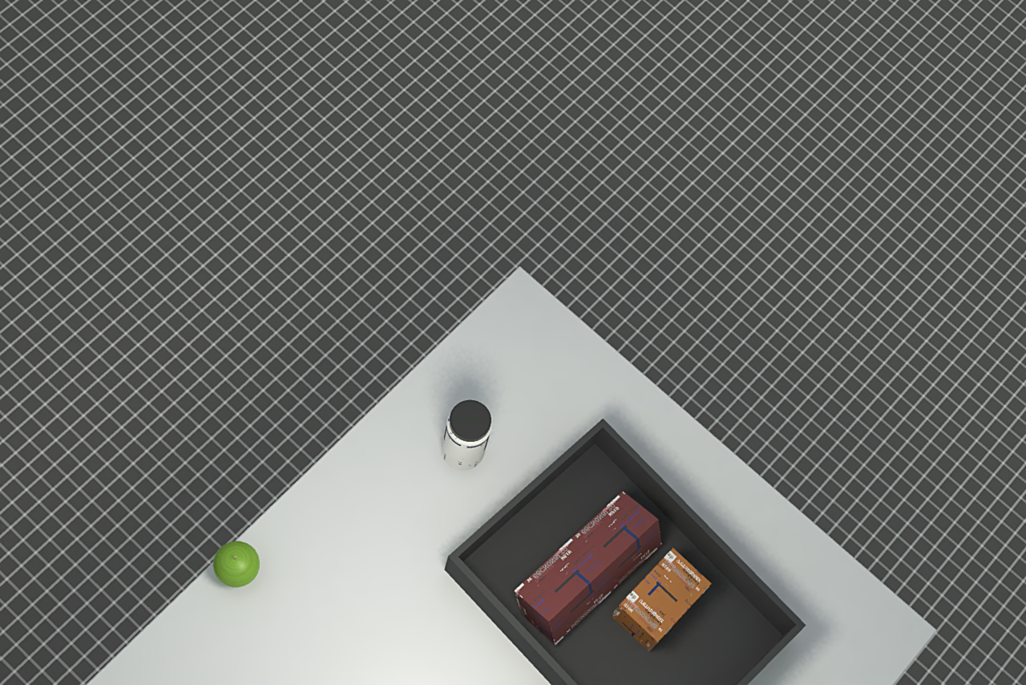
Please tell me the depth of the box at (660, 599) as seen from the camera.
Roughly 2.20 m
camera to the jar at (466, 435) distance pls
Roughly 2.19 m
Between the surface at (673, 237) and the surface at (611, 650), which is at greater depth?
The surface at (673, 237)
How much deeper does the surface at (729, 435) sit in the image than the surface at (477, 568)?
Roughly 0.93 m
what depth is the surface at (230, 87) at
Roughly 3.36 m
